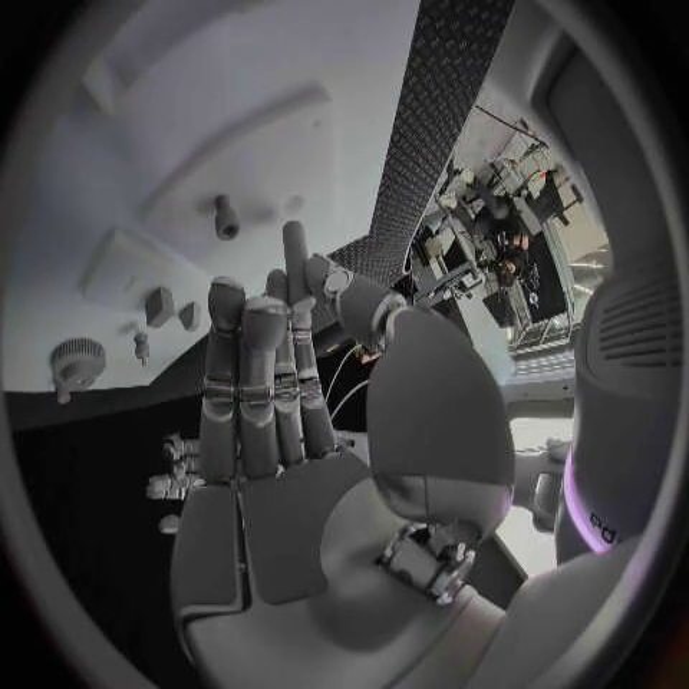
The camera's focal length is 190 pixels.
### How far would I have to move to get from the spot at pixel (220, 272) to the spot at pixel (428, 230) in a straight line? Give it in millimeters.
I'd say 1252 millimeters.

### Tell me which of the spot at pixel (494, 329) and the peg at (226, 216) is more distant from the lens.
The spot at pixel (494, 329).

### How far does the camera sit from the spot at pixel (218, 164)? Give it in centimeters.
Close to 7.1 centimeters.

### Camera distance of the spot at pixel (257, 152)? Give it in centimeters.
About 7.9 centimeters.

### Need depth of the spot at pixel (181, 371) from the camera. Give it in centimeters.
The spot at pixel (181, 371) sits about 26.3 centimeters away.

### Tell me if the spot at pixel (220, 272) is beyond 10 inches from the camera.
No.

